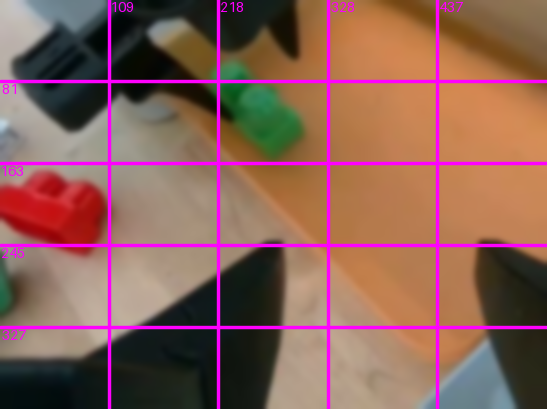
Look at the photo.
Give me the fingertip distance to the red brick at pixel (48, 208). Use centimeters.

25.6 cm

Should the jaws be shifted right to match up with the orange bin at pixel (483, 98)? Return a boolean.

true

